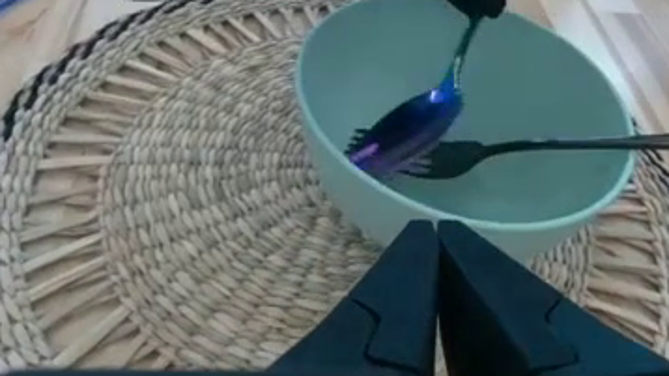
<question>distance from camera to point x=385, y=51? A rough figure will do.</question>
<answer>~31 cm.</answer>
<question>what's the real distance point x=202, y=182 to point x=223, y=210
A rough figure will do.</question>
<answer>~2 cm.</answer>
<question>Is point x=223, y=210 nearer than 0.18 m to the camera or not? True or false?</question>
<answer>False.</answer>
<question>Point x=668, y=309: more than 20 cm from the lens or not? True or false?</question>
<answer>True.</answer>
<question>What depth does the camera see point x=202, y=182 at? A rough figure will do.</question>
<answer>~32 cm.</answer>
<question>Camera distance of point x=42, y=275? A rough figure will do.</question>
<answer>~28 cm.</answer>
